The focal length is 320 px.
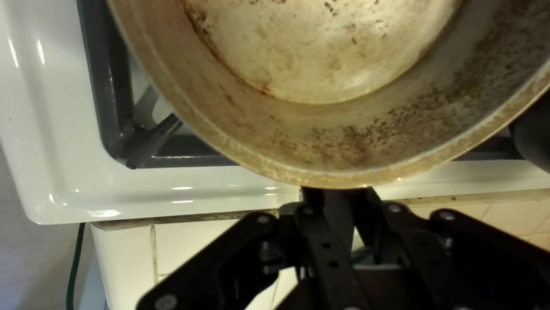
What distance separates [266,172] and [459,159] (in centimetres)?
21.6

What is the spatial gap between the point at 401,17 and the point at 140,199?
0.626 ft

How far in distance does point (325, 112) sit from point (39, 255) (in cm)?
162.3

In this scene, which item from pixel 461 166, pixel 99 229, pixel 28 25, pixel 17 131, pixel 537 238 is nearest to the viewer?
pixel 28 25

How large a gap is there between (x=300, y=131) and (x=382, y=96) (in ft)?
0.159

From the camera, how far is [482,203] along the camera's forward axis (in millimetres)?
319

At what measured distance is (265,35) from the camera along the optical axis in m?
0.141

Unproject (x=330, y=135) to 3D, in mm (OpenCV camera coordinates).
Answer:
(24, -10, 142)

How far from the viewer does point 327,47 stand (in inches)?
5.85

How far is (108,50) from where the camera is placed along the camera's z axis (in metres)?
0.162

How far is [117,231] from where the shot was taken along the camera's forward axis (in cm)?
22.4

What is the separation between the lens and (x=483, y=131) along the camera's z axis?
0.120 meters

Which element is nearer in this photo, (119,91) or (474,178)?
(119,91)

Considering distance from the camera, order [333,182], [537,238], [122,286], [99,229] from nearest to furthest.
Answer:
1. [333,182]
2. [99,229]
3. [122,286]
4. [537,238]

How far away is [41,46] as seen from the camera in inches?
6.10

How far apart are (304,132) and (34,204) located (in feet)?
0.569

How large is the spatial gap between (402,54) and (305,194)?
8.3 centimetres

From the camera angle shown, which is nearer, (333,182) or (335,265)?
(335,265)

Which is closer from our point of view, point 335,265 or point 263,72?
point 335,265

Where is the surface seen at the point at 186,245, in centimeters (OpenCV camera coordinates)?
(-7.2, 6.9, 24.9)

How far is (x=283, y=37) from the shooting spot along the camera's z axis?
0.143 meters

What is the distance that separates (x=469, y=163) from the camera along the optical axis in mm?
284

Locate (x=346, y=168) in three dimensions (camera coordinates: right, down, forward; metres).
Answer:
(0.028, 0.005, 0.127)
